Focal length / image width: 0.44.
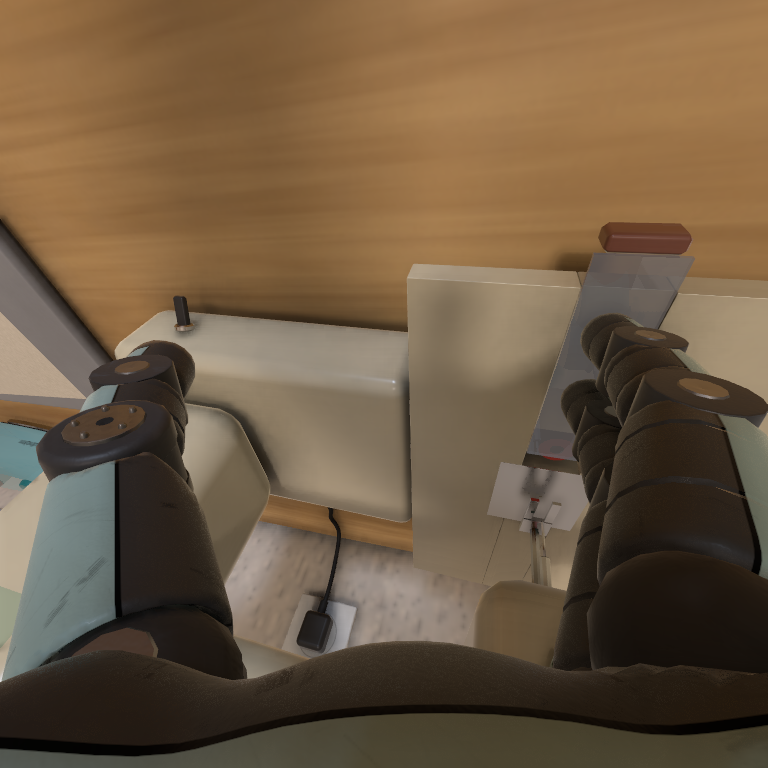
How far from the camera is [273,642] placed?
47.7 cm

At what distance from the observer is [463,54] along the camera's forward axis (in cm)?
16.0

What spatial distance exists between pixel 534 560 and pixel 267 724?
9.73 inches

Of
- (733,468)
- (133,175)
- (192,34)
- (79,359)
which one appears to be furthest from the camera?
(79,359)

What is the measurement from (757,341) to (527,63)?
0.151 metres

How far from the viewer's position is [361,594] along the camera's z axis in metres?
0.506

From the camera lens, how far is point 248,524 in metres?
0.282

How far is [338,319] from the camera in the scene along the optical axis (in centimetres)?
27.7

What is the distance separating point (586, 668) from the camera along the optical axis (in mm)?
63

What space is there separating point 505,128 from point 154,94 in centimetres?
19.5

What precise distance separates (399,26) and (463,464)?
0.235 m

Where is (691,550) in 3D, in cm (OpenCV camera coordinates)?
(4.0, 2.2, 4.7)

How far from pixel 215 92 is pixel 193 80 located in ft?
0.041

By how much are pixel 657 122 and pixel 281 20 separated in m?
0.178

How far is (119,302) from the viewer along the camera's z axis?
32.7 centimetres

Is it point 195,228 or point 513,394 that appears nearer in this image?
point 513,394

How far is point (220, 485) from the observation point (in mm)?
242

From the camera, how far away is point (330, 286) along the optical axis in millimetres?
259

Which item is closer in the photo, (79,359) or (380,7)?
(380,7)

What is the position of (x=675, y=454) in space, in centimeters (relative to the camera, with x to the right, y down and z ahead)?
(5.0, 1.2, 6.2)

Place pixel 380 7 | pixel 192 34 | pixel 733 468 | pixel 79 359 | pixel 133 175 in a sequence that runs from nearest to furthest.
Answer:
1. pixel 733 468
2. pixel 380 7
3. pixel 192 34
4. pixel 133 175
5. pixel 79 359

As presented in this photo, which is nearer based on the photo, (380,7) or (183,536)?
(183,536)

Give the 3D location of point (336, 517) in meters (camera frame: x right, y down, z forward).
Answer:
(-0.069, 0.194, 0.522)
